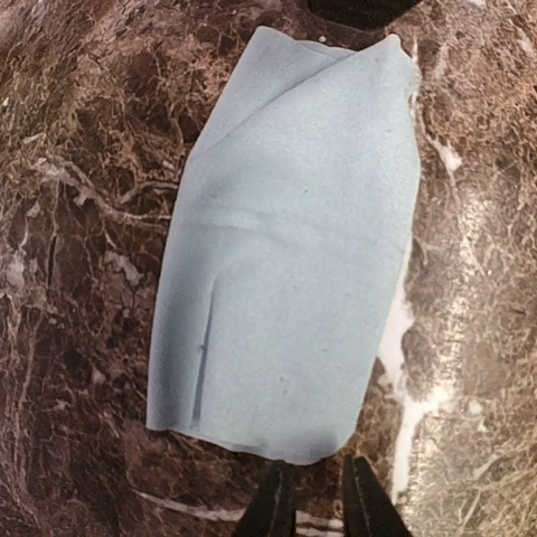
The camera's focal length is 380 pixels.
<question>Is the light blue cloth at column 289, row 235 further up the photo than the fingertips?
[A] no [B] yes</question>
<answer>B</answer>
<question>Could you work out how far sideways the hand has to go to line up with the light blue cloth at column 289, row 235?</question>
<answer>left by 0.9 centimeters</answer>
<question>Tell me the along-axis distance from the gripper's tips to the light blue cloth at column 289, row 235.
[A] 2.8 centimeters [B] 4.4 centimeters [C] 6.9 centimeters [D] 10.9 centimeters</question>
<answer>B</answer>
